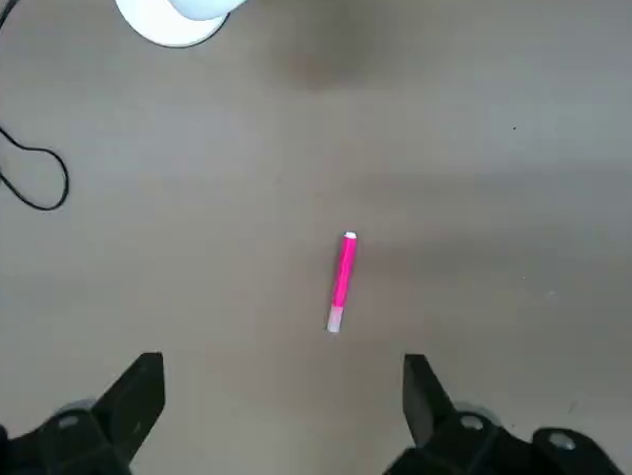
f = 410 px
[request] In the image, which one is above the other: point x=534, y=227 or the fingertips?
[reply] point x=534, y=227
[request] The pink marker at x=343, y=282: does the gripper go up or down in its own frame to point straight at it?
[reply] down
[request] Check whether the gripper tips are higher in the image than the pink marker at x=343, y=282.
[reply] no
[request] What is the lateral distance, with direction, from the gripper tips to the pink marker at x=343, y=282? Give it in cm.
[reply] 4.7 to the right
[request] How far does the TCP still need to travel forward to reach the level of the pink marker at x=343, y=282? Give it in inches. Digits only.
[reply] 14.2
